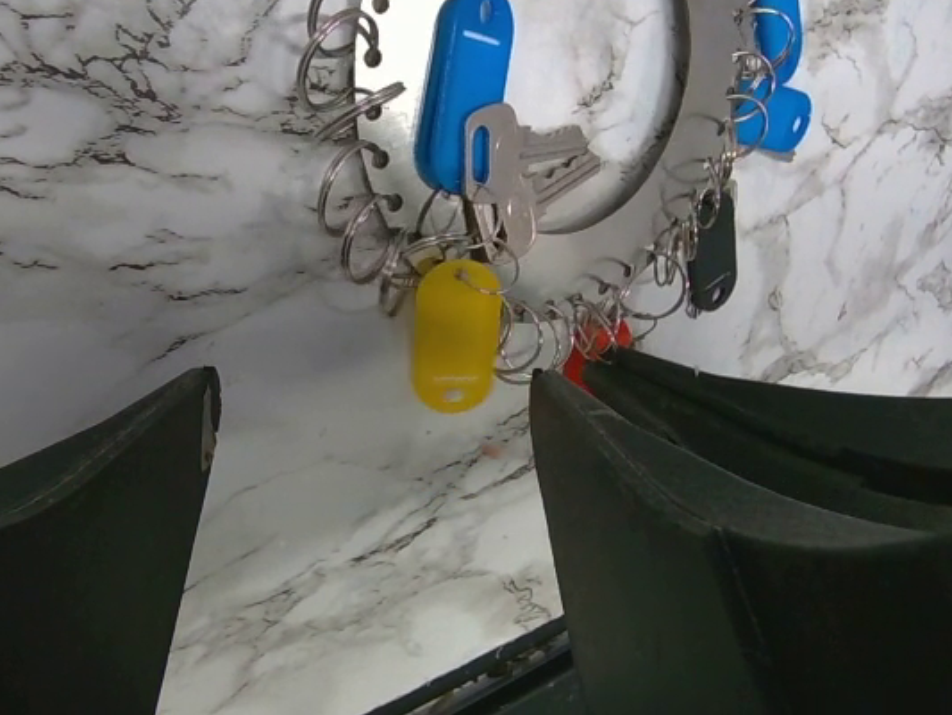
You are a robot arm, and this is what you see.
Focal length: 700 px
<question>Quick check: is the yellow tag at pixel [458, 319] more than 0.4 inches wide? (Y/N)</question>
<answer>Y.</answer>
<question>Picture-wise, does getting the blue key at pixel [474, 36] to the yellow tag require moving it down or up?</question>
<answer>down</answer>
